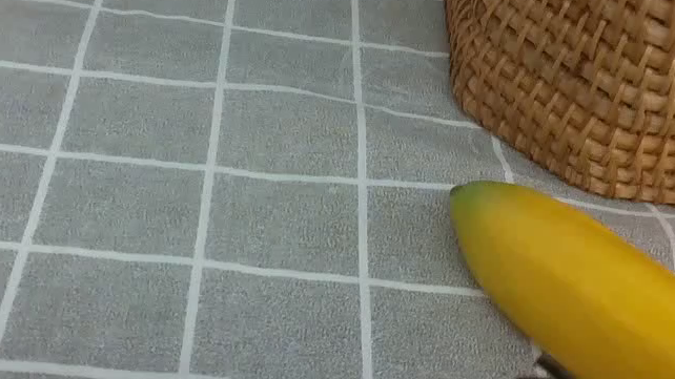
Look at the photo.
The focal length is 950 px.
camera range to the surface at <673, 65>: 277 mm.
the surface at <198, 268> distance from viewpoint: 266 mm.
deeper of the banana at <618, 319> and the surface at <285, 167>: The surface at <285, 167>.
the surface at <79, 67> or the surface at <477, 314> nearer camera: The surface at <477, 314>.
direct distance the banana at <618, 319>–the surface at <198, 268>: 113 mm.
